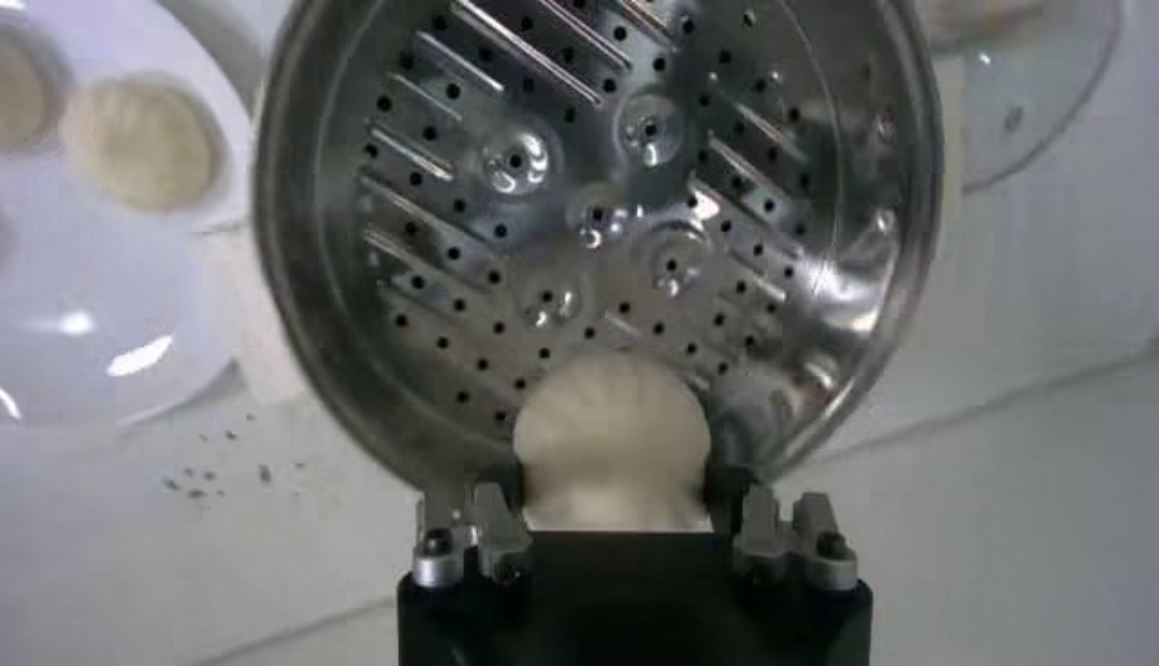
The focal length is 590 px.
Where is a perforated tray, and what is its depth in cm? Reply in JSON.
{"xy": [598, 201], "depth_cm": 31.0}
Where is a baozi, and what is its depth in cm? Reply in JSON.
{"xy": [611, 444], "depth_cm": 22.1}
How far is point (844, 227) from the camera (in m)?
0.33
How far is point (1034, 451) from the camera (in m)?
0.62
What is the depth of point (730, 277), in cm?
33.7
